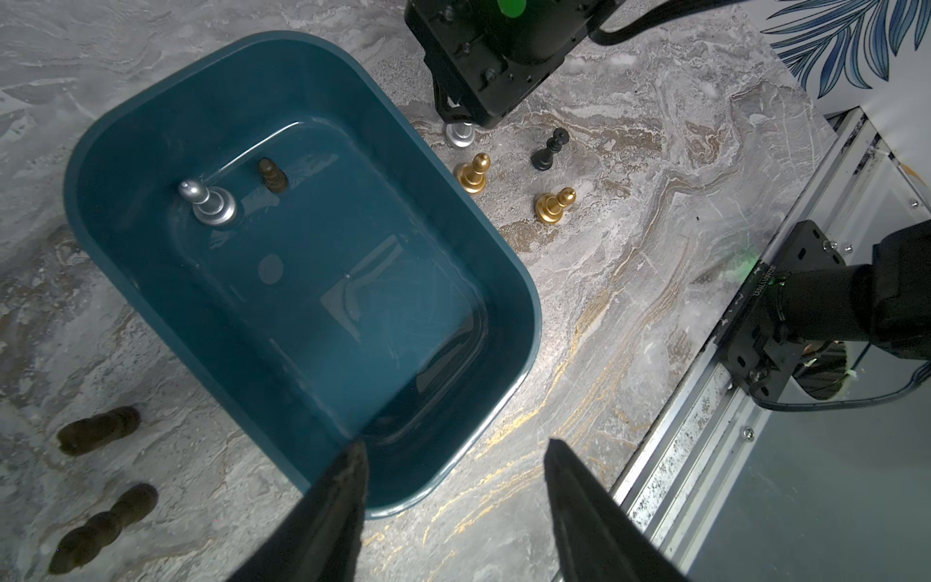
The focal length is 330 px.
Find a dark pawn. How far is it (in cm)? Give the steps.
Pixel: (541, 160)
Endpoints: (535, 167), (567, 132)
Apparent size = √((567 − 535)² + (167 − 132)²) = 47 px
Real size ≈ 3.9 cm
Distance from the camera = focal length × real size / apparent size = 330 × 3.9 / 47 = 27.4 cm
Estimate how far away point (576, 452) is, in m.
0.26
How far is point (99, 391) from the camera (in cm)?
19.3
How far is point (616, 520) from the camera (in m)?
0.07
